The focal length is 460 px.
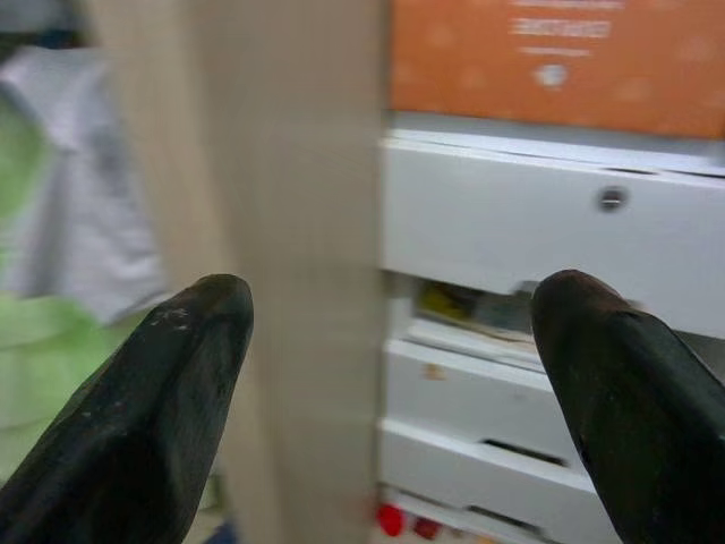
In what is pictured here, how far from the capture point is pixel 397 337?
609mm

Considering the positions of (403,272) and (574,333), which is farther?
(403,272)

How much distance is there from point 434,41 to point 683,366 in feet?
1.21

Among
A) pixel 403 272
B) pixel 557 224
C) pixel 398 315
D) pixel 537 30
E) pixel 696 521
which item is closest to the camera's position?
pixel 696 521

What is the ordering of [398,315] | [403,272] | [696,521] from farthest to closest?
[398,315], [403,272], [696,521]

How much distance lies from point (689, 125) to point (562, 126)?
89 mm

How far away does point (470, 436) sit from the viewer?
0.65 meters

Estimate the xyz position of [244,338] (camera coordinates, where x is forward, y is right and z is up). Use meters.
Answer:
(0.098, -0.025, -0.014)

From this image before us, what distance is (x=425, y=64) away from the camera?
385 millimetres

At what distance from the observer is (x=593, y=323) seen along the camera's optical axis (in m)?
0.08

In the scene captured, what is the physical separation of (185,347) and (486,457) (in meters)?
0.67

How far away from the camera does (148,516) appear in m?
0.06

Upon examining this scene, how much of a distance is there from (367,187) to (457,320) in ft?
0.81

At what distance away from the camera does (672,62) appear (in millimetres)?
329

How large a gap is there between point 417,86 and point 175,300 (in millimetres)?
369

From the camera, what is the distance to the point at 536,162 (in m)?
0.39

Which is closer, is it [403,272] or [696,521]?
[696,521]

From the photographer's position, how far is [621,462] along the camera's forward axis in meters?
0.07

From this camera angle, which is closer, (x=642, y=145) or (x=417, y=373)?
(x=642, y=145)

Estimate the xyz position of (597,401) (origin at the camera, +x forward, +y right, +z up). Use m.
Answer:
(0.075, 0.038, -0.021)

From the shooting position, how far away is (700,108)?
339mm

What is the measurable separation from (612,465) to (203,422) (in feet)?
0.21

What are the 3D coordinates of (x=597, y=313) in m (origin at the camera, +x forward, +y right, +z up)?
(0.077, 0.039, -0.007)
